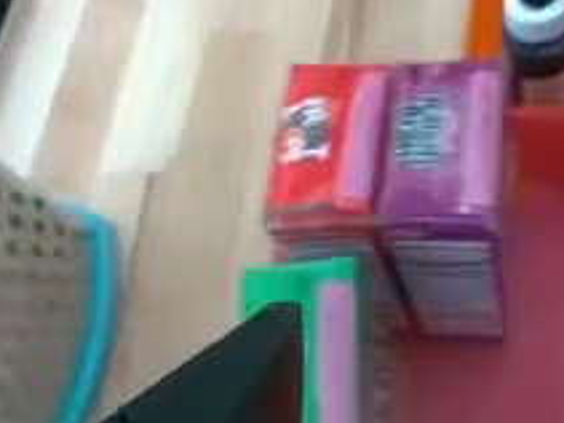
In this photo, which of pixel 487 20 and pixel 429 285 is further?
pixel 487 20

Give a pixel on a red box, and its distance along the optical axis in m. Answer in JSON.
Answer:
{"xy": [316, 151], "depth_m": 0.314}

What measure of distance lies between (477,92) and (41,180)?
285mm

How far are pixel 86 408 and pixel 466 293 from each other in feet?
0.65

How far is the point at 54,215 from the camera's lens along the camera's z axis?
1.405 ft

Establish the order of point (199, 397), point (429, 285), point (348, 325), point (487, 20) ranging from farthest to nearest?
point (487, 20), point (429, 285), point (348, 325), point (199, 397)

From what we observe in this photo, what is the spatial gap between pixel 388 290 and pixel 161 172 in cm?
18.2

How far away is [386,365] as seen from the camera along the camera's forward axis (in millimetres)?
330

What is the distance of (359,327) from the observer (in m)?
0.28

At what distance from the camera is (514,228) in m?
0.41

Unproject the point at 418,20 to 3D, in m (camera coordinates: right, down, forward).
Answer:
(0.079, -0.110, 0.488)

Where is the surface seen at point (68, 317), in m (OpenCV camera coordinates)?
(-0.100, 0.050, 0.426)

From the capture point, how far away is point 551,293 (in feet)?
1.30

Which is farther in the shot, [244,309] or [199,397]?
[244,309]

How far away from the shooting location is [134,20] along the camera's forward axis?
54.3 centimetres

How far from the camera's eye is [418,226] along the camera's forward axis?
0.973 feet

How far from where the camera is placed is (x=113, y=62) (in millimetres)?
532

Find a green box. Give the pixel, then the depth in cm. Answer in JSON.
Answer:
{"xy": [324, 402], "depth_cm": 27.1}

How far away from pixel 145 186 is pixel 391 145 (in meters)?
0.21

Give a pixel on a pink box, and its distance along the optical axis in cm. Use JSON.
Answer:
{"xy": [442, 196], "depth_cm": 29.3}
